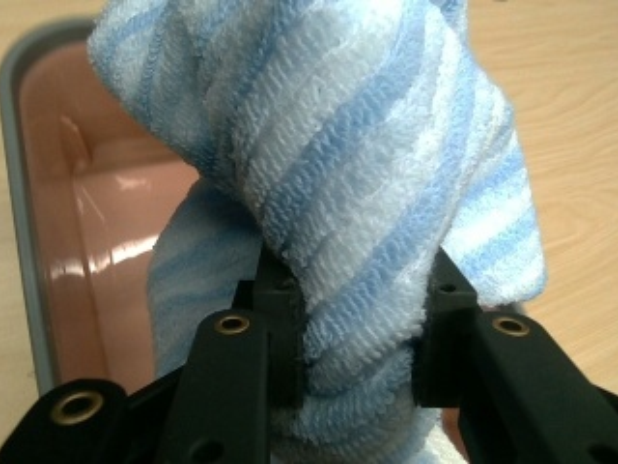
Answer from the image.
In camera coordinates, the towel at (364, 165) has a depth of 7.5 cm.
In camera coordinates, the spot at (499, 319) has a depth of 7.4 cm.
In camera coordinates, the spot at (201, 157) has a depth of 9.6 cm.
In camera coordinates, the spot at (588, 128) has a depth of 41.4 cm.
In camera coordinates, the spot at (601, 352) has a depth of 31.1 cm.
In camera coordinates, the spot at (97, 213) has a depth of 24.0 cm.
